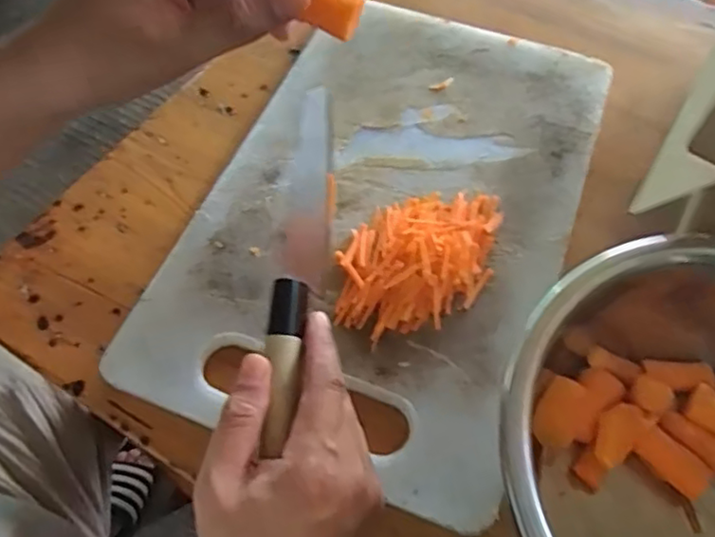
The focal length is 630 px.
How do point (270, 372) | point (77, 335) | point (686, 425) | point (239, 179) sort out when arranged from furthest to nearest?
1. point (239, 179)
2. point (77, 335)
3. point (686, 425)
4. point (270, 372)

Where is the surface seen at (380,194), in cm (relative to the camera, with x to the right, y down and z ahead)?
(1.7, -5.4, 46.1)

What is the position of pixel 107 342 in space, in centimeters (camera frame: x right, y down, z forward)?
(-15.9, 4.7, 40.4)

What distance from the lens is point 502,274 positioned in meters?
0.427

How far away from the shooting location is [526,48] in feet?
1.772

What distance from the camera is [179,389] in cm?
38.2

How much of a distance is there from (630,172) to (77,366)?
0.423 m

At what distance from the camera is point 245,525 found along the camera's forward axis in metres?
0.289

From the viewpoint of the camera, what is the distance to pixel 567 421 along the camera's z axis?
1.191 feet

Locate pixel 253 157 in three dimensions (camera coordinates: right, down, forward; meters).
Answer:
(-0.078, -0.083, 0.475)

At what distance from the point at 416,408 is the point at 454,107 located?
25.1 cm

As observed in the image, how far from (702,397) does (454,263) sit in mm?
163

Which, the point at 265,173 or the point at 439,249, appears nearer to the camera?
the point at 439,249

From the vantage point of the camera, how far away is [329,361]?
0.324 metres

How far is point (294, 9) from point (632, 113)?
0.375 metres

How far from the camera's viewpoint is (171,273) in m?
0.424

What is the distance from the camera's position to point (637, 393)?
0.368 m

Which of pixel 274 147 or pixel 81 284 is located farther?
pixel 274 147

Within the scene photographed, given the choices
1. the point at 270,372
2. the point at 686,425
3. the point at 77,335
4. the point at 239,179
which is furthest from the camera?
the point at 239,179

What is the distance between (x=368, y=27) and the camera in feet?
1.794

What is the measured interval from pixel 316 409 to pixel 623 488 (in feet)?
0.639

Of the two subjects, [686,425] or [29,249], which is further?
[29,249]

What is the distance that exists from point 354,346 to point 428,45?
290mm
